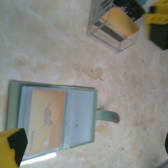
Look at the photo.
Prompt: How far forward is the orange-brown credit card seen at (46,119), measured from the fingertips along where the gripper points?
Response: Close to 3.7 inches.

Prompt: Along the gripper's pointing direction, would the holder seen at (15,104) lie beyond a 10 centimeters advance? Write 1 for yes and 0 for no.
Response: 0

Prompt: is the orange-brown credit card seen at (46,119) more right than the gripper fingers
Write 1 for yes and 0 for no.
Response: 0

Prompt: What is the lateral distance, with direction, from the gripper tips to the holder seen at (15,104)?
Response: Around 4.1 inches to the left.

